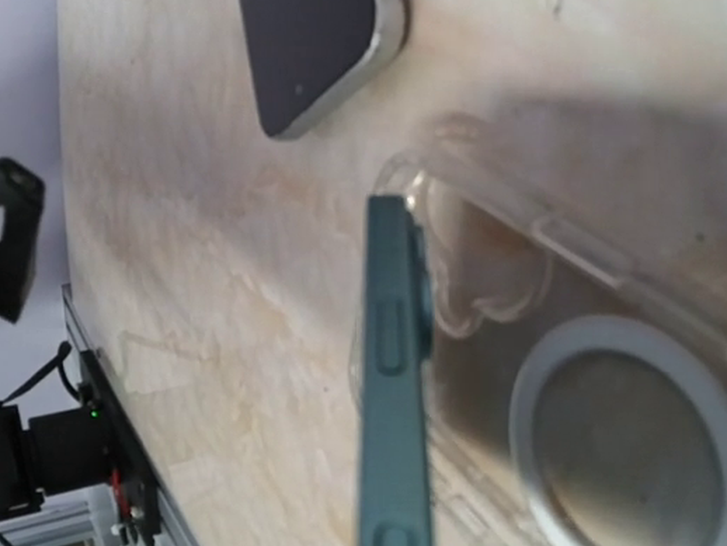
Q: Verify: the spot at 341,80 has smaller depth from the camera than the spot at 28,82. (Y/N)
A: Y
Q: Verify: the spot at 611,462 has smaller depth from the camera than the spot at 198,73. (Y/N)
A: Y
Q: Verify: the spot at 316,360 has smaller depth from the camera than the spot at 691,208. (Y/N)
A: N
